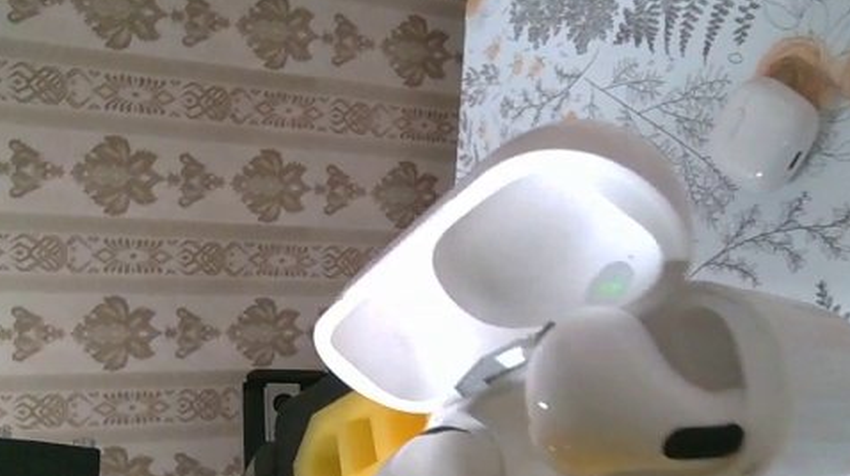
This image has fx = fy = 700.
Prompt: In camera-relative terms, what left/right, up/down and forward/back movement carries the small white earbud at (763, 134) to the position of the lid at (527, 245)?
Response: 5.3 in to the left; 2.6 in down; 8.0 in back

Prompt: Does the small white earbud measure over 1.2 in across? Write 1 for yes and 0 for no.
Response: 1

